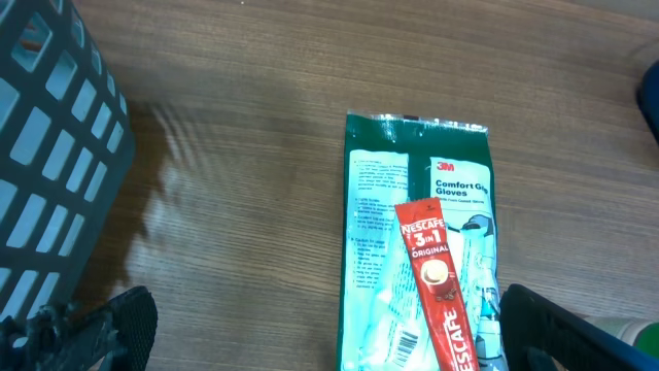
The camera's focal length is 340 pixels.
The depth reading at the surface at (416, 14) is 36.9 cm.
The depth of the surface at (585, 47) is 38.2 cm.
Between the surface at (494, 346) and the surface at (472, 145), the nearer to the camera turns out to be the surface at (494, 346).
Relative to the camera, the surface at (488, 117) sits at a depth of 33.4 cm.
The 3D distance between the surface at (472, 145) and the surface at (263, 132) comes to 19.6 cm.
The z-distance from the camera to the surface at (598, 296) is 28.6 cm.
